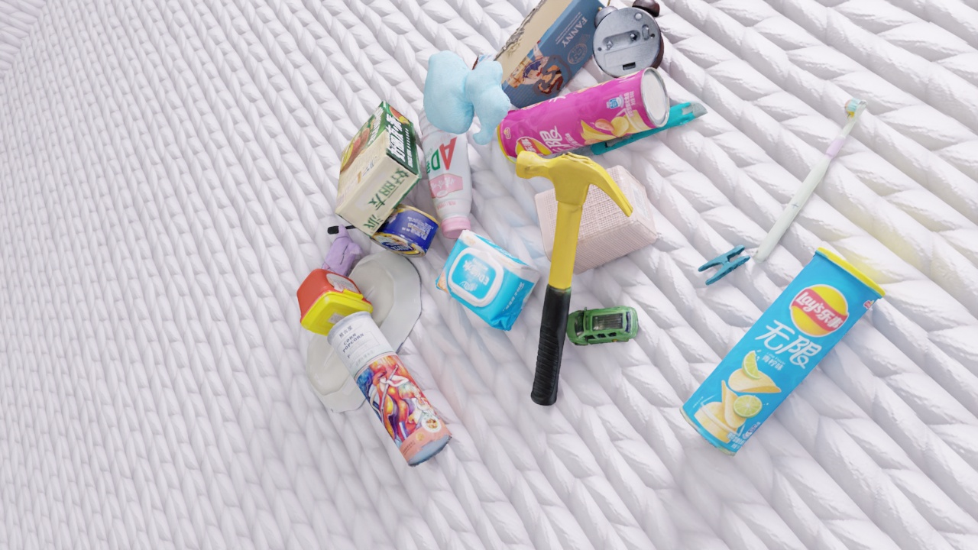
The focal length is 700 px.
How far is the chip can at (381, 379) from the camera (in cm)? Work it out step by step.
Opposite edges: (342, 318), (434, 455)
Real span across the view ≈ 22.3 cm
Span in the image = √((434 − 342)² + (455 − 318)²) = 165 px
Distance = focal length × real span / span in the image = 700 × 22.3 / 165 = 94.6 cm
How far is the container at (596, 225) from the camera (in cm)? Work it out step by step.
Opposite edges: (542, 239), (649, 200)
Real span across the view ≈ 13.4 cm
Span in the image = √((649 − 542)² + (239 − 200)²) = 114 px
Distance = focal length × real span / span in the image = 700 × 13.4 / 114 = 82.3 cm
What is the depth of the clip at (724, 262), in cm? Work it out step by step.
Opposite edges: (699, 271), (744, 246)
Real span across the view ≈ 5.6 cm
Span in the image = √((744 − 699)² + (271 − 246)²) = 51 px
Distance = focal length × real span / span in the image = 700 × 5.6 / 51 = 76.9 cm
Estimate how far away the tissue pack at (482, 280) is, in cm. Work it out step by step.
Opposite edges: (447, 258), (524, 303)
Real span across the view ≈ 11.7 cm
Span in the image = √((524 − 447)² + (303 − 258)²) = 89 px
Distance = focal length × real span / span in the image = 700 × 11.7 / 89 = 92.0 cm
